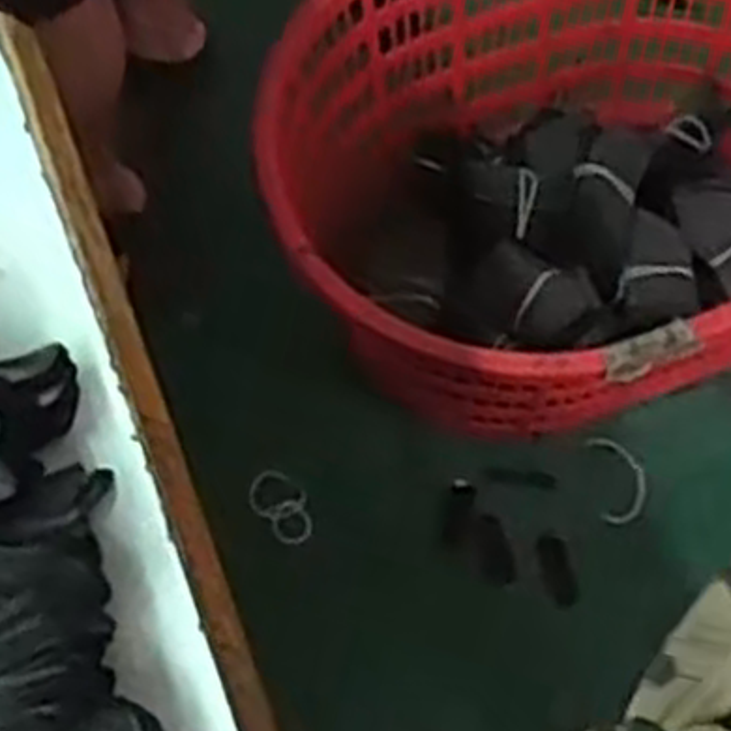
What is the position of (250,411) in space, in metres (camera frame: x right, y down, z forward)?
(-0.120, 0.048, 1.478)

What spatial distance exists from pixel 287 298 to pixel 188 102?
0.814ft

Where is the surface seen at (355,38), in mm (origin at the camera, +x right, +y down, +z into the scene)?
(-10, -321, 1409)

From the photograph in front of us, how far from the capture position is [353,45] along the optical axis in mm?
1414

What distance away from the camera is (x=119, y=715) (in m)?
0.514

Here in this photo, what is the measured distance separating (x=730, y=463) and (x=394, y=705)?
0.410 meters

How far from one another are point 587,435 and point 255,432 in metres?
0.340

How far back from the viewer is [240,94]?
1.572 metres

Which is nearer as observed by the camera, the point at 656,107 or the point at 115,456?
the point at 115,456

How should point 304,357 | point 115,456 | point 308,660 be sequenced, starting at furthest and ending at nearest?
point 304,357 > point 308,660 > point 115,456

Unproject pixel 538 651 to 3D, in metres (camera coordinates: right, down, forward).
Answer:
(0.170, 0.281, 1.380)

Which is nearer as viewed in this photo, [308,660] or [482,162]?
[308,660]

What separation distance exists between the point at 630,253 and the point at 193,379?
469 millimetres

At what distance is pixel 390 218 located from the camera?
1.386 meters

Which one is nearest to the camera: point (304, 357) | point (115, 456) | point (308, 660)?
point (115, 456)

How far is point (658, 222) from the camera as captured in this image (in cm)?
145.0

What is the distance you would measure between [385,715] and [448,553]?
17.5 cm

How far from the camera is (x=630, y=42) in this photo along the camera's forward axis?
154.4 cm

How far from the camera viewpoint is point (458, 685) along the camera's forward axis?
1.363 m

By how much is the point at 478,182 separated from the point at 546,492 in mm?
327

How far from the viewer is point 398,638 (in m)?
1.371

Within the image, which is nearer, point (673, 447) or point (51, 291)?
point (51, 291)

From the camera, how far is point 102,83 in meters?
1.433
